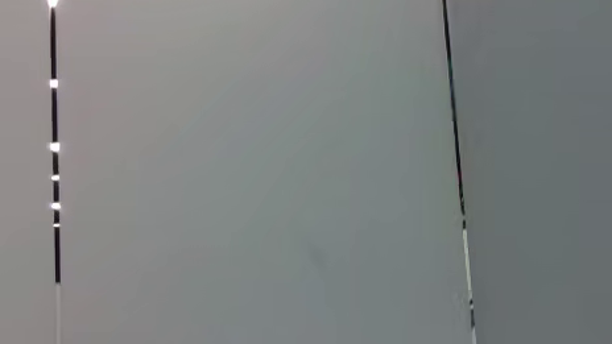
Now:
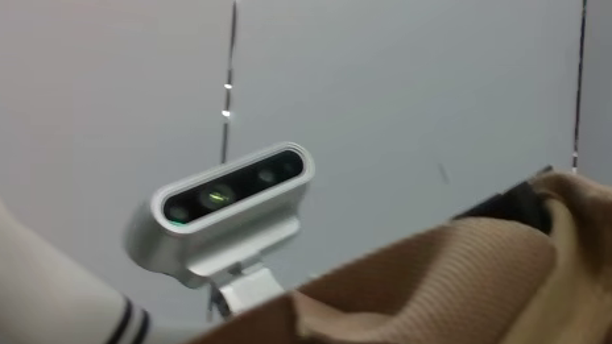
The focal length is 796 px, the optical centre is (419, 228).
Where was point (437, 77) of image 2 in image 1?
[300, 157]
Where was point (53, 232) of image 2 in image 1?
out of view
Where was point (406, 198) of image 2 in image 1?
[282, 294]
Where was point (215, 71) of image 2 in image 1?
[39, 184]
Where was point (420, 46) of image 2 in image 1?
[276, 127]
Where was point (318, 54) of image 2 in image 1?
[160, 150]
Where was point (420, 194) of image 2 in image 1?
[297, 287]
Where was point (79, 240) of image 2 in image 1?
out of view
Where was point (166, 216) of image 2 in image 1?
out of view
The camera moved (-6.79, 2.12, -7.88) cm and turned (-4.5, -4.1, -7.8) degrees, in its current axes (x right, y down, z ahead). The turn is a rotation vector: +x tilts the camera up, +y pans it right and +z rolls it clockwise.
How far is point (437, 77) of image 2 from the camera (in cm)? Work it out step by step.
Match in image 1: (300, 157)
Lens distortion: small
Corrected for the turn = (300, 157) rotated by (4.5, 4.1, 7.8) degrees = (372, 83)
Parallax in x = 372 − 437 = -65 px
Pixels from centre = 372 − 419 = -47 px
Depth = (focal length × move right − pixels from centre × move ahead) / parallax = (796 × (-6.79) − (-47) × (-7.88)) / (-65) = (-5404.84 − 370.36) / (-65) = -5775.2 / (-65) = 88.8 cm
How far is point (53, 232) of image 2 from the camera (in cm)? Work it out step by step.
Match in image 1: out of view, so can't triangulate
Depth by eye ≈ 76.4 cm
